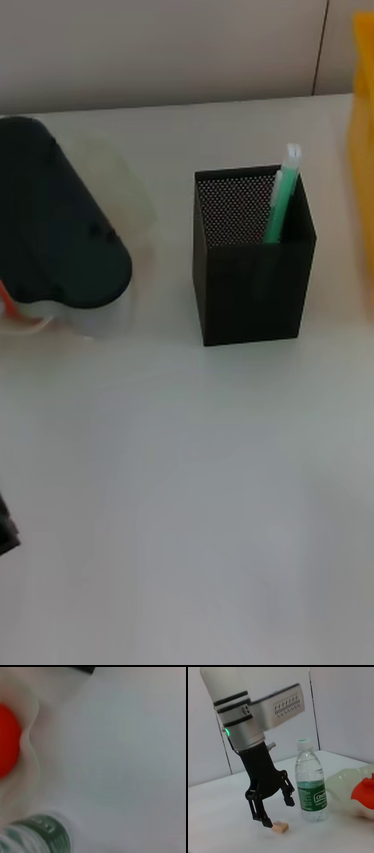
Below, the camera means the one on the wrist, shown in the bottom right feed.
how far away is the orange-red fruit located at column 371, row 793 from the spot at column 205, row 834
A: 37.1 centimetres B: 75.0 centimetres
A
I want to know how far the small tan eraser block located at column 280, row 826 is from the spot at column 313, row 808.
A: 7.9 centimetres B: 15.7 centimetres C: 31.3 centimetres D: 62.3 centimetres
A
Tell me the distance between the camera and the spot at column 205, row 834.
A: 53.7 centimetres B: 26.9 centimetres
A
